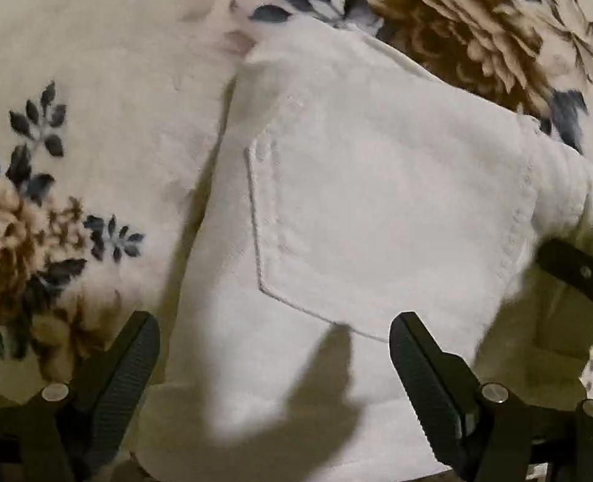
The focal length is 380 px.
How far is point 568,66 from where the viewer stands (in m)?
0.228

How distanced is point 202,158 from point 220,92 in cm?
3.9

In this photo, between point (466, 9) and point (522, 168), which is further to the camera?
point (466, 9)

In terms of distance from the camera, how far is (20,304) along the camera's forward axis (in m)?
0.187

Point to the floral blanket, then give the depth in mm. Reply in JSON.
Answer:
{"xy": [54, 42], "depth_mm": 181}

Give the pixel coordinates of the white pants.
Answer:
(362, 227)

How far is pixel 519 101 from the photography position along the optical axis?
21.6 centimetres

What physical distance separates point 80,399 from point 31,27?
0.247 meters

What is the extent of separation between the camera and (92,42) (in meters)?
0.185

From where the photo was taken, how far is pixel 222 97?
0.645 ft

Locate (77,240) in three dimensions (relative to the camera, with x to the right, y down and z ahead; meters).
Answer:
(-0.128, 0.001, 0.194)

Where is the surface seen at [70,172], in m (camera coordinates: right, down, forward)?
(-0.134, -0.039, 0.191)

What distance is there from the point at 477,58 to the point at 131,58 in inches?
8.94

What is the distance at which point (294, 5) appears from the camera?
0.202m

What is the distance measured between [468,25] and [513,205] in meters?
0.149

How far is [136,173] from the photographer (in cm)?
19.5

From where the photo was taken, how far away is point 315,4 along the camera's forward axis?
205 millimetres

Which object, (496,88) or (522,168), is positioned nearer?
(522,168)
